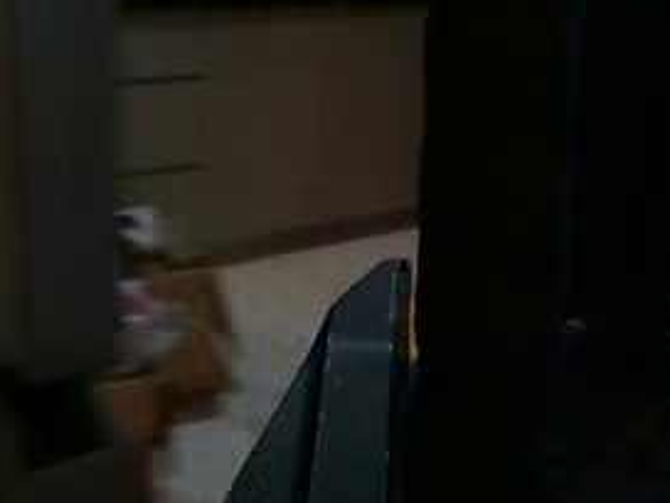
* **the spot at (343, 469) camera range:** 3 inches
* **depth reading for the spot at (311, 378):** 3 inches
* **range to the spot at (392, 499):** 3 inches
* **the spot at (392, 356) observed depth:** 3 inches
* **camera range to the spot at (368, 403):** 3 inches
